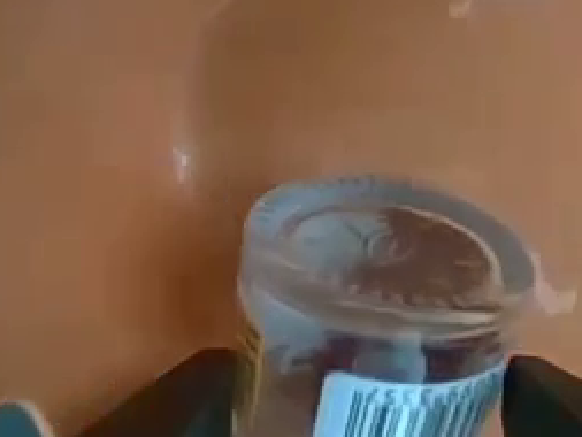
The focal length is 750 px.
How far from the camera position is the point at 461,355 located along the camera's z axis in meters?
0.092

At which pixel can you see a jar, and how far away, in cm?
(369,376), 9.0 cm

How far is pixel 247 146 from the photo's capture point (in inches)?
4.71

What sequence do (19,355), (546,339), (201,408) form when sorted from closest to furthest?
(201,408) → (19,355) → (546,339)

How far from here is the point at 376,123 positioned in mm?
118

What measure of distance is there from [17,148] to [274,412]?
0.167 feet

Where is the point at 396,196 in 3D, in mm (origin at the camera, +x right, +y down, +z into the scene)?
(15, -3, 107)

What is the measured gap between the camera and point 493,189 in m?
0.122

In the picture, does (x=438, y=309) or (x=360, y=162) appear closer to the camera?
(x=438, y=309)

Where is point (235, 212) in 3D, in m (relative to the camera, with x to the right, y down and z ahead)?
(-0.009, -0.001, 0.121)

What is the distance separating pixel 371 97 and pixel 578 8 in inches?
1.28

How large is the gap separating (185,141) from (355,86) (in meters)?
0.028

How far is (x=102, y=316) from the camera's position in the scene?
0.383ft

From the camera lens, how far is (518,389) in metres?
0.098

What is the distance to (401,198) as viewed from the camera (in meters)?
0.107

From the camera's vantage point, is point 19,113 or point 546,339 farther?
point 546,339

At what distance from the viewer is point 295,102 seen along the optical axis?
0.385 ft

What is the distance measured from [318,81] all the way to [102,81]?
0.106ft
